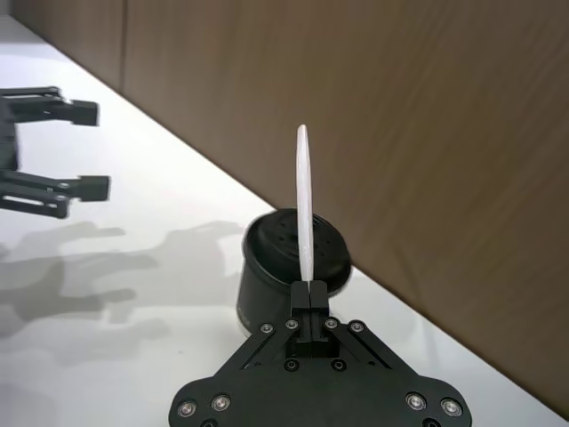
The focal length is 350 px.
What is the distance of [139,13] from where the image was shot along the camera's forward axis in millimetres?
464

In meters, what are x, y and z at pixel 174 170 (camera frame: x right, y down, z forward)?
(-0.149, -0.058, 0.466)

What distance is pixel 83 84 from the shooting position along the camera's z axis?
0.56 metres

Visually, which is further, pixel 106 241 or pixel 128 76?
pixel 128 76

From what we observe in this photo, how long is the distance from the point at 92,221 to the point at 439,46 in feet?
1.20

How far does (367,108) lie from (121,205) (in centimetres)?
28.3

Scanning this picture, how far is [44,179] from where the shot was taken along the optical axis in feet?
0.71

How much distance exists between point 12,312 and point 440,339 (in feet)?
1.32

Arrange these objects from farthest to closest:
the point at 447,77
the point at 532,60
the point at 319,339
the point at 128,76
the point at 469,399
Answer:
1. the point at 128,76
2. the point at 469,399
3. the point at 447,77
4. the point at 532,60
5. the point at 319,339

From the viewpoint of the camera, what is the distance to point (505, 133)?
296 mm

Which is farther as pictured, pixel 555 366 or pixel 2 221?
pixel 555 366

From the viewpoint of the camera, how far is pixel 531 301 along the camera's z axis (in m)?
0.34

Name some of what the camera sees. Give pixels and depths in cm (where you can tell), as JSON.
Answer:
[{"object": "straw", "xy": [305, 204]}, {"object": "cup", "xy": [276, 267], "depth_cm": 25.0}]

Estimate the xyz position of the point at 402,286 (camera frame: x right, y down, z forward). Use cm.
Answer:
(13.6, 8.6, 40.8)

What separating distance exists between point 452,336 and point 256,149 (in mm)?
324

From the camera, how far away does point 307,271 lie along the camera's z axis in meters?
0.18

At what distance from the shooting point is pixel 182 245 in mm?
371

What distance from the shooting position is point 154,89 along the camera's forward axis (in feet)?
1.65
